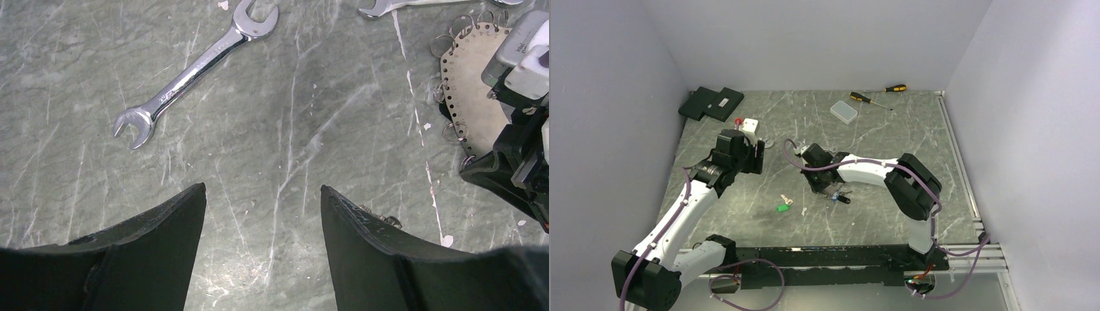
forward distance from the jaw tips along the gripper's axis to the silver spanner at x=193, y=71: 7.3in.
